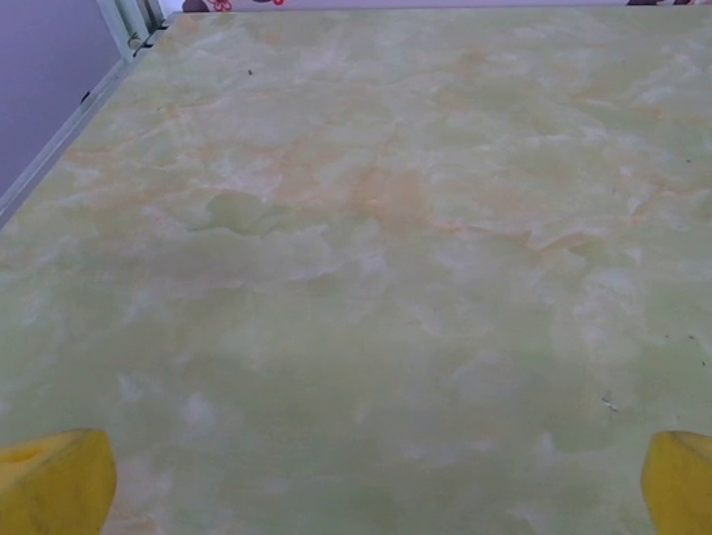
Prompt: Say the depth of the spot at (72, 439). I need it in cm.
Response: 8.5 cm

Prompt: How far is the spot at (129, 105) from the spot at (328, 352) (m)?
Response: 0.221 m

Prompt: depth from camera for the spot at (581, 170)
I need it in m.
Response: 0.246 m

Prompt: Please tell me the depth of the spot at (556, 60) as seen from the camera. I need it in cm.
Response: 31.1 cm

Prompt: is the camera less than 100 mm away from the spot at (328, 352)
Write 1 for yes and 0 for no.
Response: 0

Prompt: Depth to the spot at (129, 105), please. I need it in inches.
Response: 12.7 in

